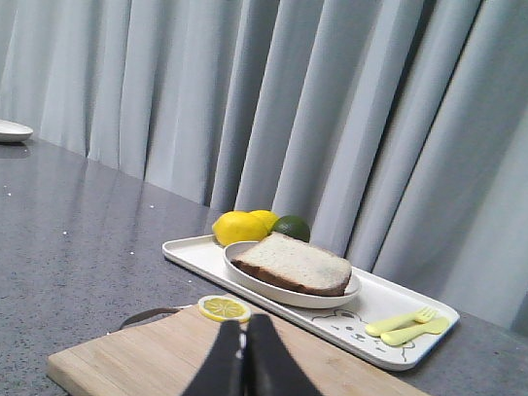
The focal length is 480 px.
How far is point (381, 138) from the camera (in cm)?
82.3
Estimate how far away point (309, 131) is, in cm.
88.5
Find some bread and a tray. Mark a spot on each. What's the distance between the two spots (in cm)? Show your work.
Bread: pixel (284, 262), depth ≈ 62.5 cm
Tray: pixel (381, 299), depth ≈ 69.9 cm
Difference across the image ≈ 16.0 cm
Depth difference = 69.9 − 62.5 = 7.4 cm
Distance = √(difference across the image² + depth difference²) = √(16.0² + 7.4²) = 17.6 cm
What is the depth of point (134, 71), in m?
1.120
